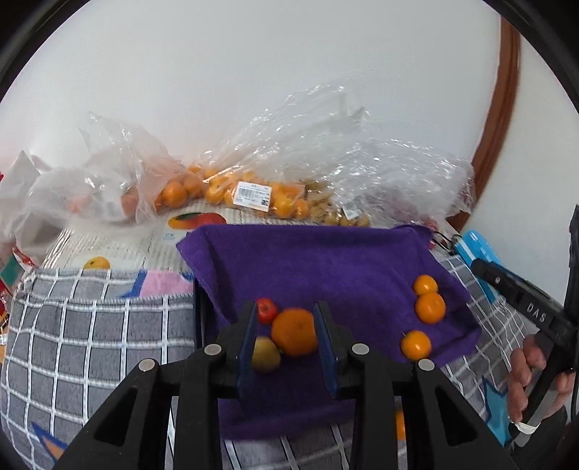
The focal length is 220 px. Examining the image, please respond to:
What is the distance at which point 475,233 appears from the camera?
0.336 m

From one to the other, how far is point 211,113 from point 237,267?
0.883 ft

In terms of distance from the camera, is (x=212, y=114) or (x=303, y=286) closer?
(x=303, y=286)

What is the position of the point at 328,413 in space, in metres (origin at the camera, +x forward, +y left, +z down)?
(0.120, -0.029, 0.110)

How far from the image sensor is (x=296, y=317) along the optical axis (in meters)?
0.175

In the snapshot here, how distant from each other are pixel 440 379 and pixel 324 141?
14.15 inches

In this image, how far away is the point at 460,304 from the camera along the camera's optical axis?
23.1 cm

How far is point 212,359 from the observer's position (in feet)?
0.228

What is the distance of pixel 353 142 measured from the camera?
0.337 metres

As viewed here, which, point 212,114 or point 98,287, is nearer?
point 98,287

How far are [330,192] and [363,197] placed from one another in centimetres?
5.4

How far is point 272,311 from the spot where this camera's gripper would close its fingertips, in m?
0.064

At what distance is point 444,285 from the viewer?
259 millimetres

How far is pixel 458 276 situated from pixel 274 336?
0.366 metres

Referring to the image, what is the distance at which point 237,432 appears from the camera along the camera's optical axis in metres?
0.100

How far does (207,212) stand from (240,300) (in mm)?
166

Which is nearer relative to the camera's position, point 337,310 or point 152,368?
point 152,368

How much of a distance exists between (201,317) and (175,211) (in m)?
0.196

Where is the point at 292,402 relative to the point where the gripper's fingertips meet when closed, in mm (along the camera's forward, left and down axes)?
(18, -6, 86)

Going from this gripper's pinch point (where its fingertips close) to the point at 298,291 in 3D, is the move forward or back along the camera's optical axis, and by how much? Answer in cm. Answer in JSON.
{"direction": "forward", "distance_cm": 10.6}

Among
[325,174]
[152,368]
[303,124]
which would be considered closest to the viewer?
[152,368]

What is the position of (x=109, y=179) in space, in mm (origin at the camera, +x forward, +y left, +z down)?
(163, 178, -73)

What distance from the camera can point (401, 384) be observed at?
0.061 meters

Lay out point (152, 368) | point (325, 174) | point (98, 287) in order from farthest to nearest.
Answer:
1. point (325, 174)
2. point (98, 287)
3. point (152, 368)

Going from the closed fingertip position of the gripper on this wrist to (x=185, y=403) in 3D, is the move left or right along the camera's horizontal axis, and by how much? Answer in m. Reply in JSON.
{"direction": "left", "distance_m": 0.029}

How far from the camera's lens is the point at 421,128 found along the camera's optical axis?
0.386 metres

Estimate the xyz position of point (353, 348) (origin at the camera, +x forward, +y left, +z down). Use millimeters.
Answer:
(76, -25, 37)
